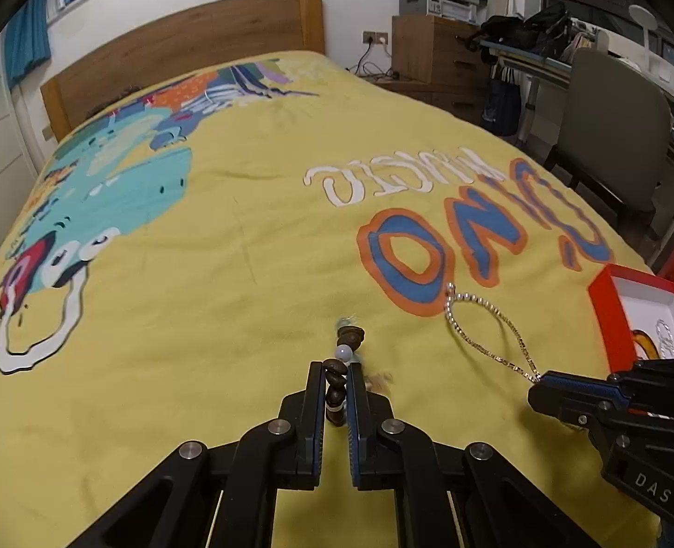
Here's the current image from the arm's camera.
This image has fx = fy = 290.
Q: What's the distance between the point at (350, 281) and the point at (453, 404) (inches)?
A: Estimated: 4.5 inches.
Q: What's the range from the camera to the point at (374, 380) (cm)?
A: I'd say 16.4 centimeters.
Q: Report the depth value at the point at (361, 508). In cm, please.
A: The point at (361, 508) sits about 11.3 centimeters away.
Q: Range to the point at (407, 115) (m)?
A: Approximately 0.540 meters.
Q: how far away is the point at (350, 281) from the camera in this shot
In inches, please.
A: It's roughly 8.5 inches from the lens.
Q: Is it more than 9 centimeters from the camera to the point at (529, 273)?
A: yes
